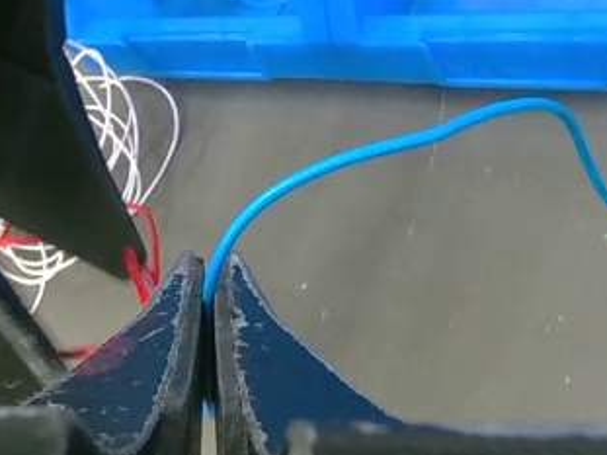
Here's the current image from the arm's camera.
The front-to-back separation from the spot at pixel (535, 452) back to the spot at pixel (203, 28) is 32.1 centimeters.
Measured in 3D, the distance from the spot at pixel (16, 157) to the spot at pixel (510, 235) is 20.1 centimeters.
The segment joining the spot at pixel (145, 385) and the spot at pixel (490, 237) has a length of 26.6 centimeters.
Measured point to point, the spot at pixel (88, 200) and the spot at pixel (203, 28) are 13.4 centimeters apart.
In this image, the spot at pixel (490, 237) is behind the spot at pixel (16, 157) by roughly 8.4 centimeters.
